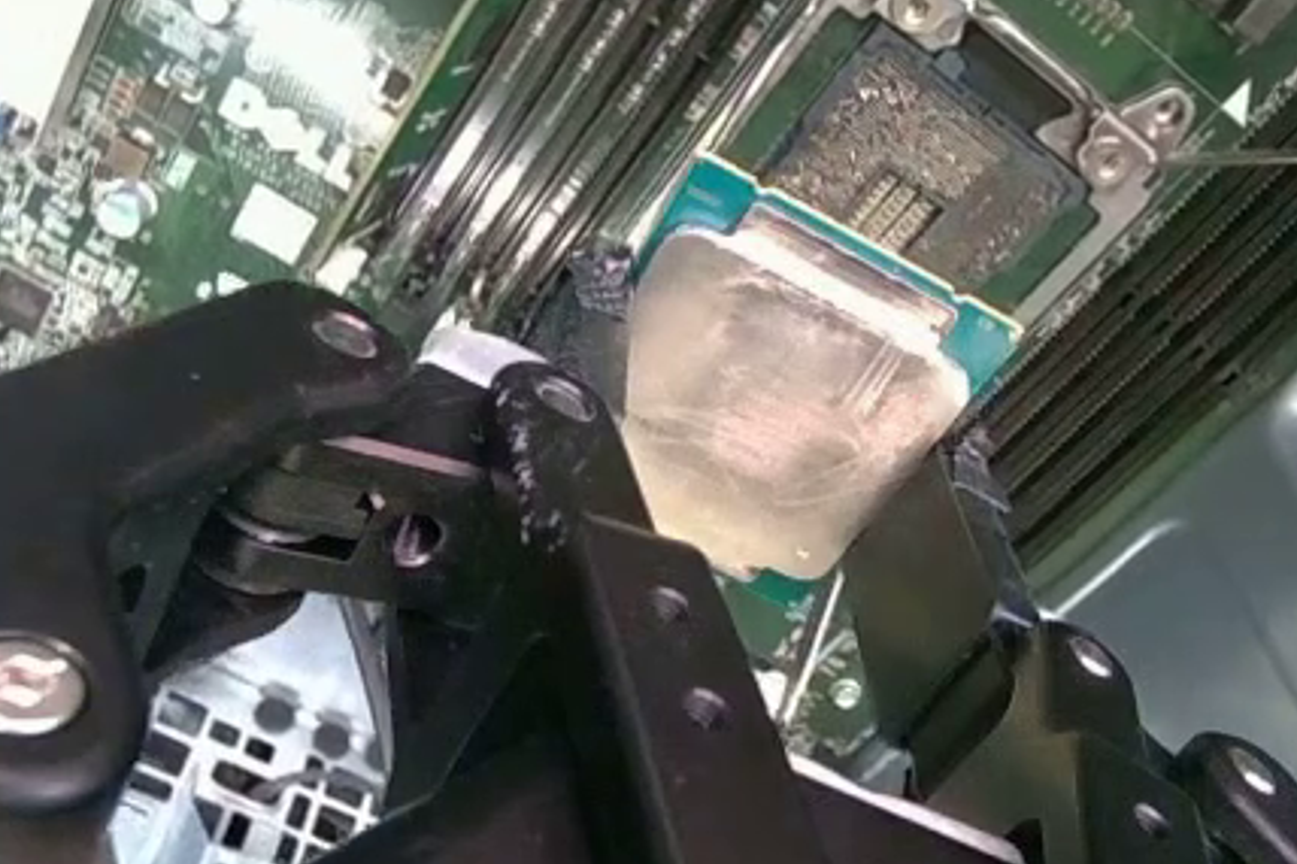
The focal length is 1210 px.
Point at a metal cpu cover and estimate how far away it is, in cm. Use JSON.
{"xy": [792, 377], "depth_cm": 14.4}
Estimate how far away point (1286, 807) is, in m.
0.108
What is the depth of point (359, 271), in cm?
22.4
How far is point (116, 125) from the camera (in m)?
0.220
